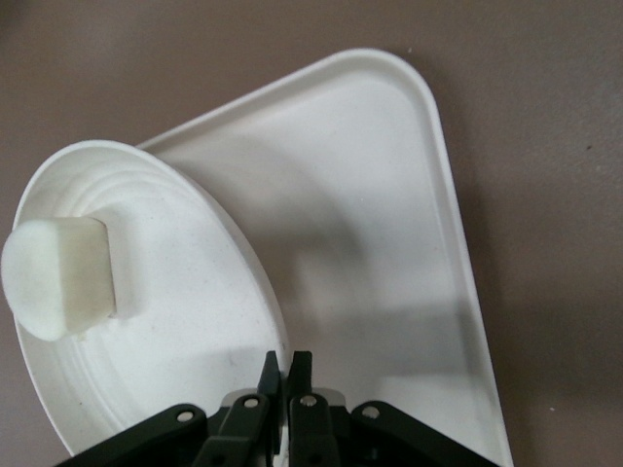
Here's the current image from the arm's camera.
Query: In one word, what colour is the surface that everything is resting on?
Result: Brown
Query: Is the tray @ (389, 244) set back farther from the camera than the spot @ (58, 277)? True or false?
Result: false
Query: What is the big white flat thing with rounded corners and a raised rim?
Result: It looks like a shallow white tray.
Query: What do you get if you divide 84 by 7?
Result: 84 divided by 7 is 12.
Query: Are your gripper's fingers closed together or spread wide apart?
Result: My gripper's fingers are closed together, or very nearly so.
Query: Depth of the plate @ (196, 322) from the viewer? Reply in plain English.
Result: It's roughly 0.200 metres from the lens.
